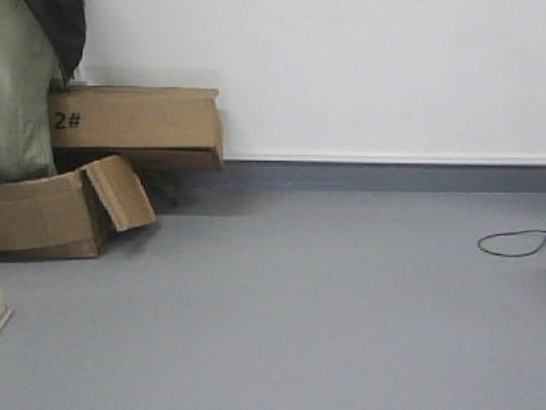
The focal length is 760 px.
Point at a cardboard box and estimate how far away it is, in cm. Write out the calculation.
Pixel: (156, 126)
Edge pixels: (135, 87), (135, 165)
Apparent size = 165 - 87 = 78 px
Real size: about 24.5 cm
Distance from the camera = focal length * real size / apparent size = 760 * 24.5 / 78 = 238.7 cm
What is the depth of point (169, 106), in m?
2.315
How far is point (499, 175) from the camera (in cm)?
270.5
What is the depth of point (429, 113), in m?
2.587
